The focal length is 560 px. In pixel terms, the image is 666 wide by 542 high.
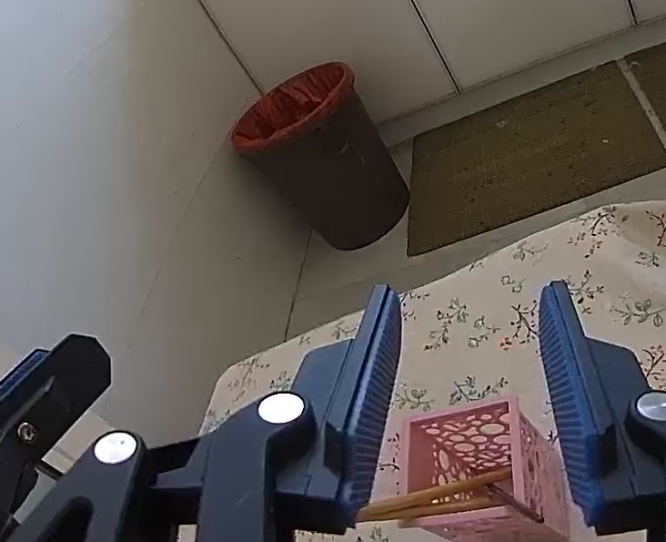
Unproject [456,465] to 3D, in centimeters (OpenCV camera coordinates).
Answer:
(7.4, 13.1, 35.0)

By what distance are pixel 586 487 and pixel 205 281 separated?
35.35 inches

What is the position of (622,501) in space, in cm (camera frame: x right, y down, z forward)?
(3.8, 3.5, 6.7)

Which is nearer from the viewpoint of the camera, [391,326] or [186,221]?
[391,326]

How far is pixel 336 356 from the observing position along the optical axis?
0.107 metres

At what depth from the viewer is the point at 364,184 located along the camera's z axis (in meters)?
1.043

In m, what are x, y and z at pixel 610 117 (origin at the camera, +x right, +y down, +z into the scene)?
(0.524, -0.286, 0.940)

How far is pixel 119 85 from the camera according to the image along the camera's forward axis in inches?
33.32

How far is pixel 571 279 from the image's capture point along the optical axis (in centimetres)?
45.6

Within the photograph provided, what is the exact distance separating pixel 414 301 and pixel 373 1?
72.8 centimetres

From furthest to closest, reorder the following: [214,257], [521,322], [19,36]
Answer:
[214,257] > [19,36] > [521,322]

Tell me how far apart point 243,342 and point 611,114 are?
807mm

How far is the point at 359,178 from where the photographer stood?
1032 millimetres

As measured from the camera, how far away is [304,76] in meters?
1.098

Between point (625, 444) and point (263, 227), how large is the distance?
3.489 feet

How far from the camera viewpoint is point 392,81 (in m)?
1.148

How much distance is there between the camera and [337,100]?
92.4 cm

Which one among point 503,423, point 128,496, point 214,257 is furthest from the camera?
point 214,257

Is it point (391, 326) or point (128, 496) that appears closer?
point (128, 496)

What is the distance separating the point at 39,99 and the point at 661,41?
1.177 metres

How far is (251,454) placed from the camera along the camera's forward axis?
81mm

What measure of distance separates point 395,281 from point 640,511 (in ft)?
3.095

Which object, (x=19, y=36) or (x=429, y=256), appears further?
(x=429, y=256)
